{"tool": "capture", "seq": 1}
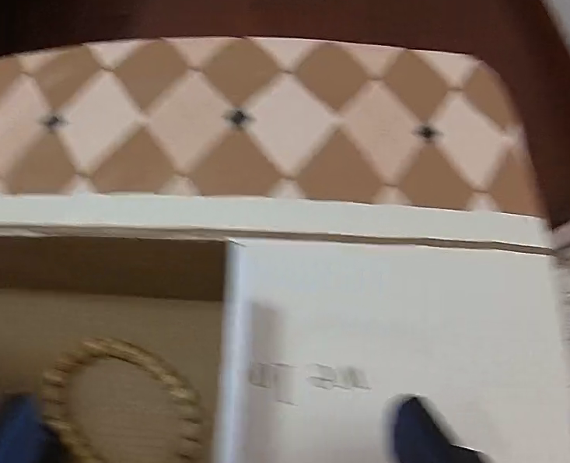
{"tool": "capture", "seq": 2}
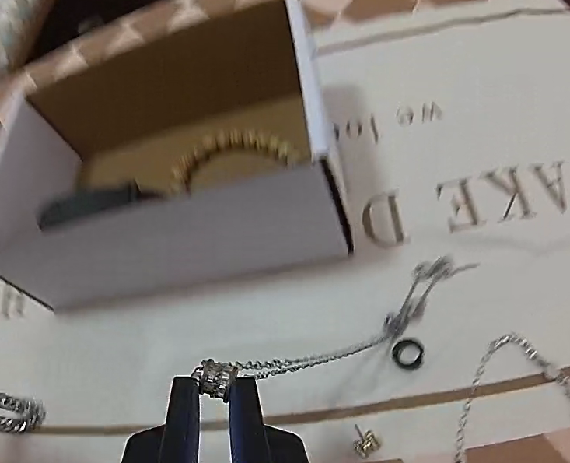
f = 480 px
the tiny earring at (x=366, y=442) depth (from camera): 17.7 centimeters
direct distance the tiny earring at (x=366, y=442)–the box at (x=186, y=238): 11.3 centimeters
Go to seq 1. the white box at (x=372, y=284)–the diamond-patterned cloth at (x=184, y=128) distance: 14.3 centimeters
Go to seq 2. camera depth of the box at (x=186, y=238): 20.1 centimeters
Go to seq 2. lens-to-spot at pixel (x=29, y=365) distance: 24.1 centimeters
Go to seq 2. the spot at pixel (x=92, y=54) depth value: 39.3 centimeters
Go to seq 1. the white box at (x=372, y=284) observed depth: 25.2 centimeters
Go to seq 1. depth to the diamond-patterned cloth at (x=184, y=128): 28.2 centimeters
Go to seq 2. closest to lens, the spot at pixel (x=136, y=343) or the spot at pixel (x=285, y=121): the spot at pixel (x=136, y=343)
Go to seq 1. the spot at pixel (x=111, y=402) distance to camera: 21.3 centimeters
